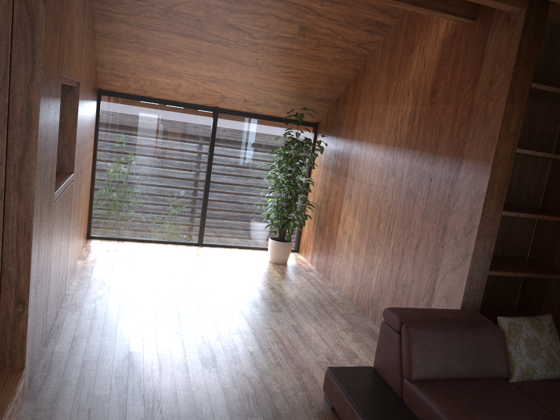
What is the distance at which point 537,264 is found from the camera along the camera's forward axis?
11.1 feet

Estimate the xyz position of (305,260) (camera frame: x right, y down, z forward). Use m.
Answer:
(0.21, 0.55, 5.56)

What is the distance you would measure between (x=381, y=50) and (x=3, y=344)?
359 centimetres

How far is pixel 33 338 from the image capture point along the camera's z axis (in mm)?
2446

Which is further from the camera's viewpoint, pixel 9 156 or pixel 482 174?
pixel 482 174

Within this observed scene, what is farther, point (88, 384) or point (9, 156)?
point (88, 384)

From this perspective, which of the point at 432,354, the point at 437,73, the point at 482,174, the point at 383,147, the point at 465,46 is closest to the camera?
the point at 432,354

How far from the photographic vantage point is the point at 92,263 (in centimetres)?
440

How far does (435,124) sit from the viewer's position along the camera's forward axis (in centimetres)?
340

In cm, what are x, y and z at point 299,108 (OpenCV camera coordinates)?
(13, -114, 530)

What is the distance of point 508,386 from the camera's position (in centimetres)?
254

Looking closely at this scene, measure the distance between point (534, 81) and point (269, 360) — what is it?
2.56 metres

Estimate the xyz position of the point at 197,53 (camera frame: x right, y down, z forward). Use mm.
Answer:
(-817, -1438, 4387)

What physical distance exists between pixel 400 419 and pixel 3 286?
6.36 feet

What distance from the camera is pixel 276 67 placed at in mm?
4602

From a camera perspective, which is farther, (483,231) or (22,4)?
(483,231)

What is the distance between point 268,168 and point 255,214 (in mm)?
561

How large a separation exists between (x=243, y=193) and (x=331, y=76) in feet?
5.43

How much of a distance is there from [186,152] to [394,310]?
10.8ft

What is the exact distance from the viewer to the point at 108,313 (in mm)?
3422

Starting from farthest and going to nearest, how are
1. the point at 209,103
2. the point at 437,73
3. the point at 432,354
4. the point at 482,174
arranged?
the point at 209,103, the point at 437,73, the point at 482,174, the point at 432,354

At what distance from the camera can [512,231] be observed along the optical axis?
3494 millimetres

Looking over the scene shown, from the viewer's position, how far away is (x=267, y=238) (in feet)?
18.8
